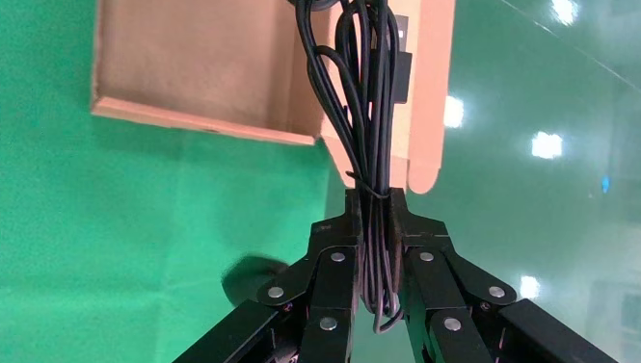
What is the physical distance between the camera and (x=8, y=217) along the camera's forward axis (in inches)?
12.36

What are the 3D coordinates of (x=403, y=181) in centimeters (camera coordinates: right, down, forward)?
(10.0, 0.0, 50.1)

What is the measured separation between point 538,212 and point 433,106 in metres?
0.289

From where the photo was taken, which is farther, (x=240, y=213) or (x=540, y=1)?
(x=540, y=1)

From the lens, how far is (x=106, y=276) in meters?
0.345

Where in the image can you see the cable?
(364,90)

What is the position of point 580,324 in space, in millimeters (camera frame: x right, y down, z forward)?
(487, 269, 737)

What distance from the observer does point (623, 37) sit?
790 millimetres

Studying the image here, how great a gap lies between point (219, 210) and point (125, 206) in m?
0.077

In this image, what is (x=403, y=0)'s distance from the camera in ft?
1.626

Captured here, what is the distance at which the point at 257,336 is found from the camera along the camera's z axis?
8.9cm

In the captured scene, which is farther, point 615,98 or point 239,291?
point 615,98

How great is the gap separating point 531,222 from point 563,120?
0.622 ft

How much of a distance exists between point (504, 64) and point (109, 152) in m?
0.527

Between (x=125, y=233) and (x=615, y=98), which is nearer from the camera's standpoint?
(x=125, y=233)

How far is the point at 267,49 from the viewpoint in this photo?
413 mm

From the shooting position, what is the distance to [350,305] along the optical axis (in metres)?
0.093

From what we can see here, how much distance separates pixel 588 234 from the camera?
2.436 ft
